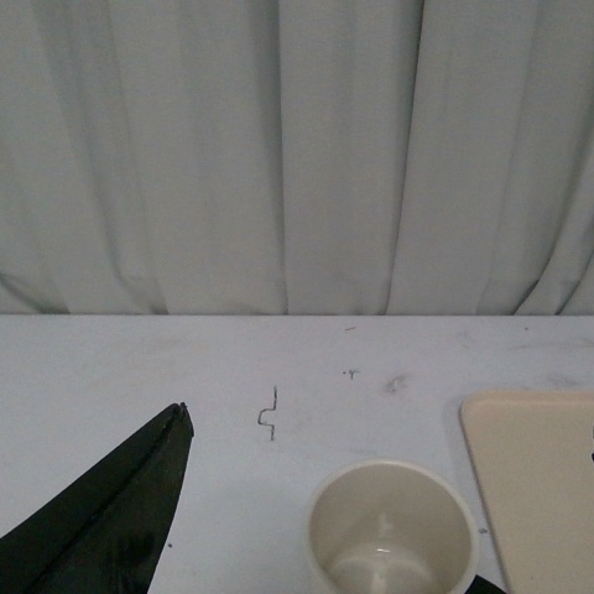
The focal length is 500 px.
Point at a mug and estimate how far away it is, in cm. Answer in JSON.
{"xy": [390, 531], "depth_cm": 33.6}
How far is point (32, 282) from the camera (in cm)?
55.5
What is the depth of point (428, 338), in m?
0.568
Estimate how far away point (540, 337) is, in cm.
57.4
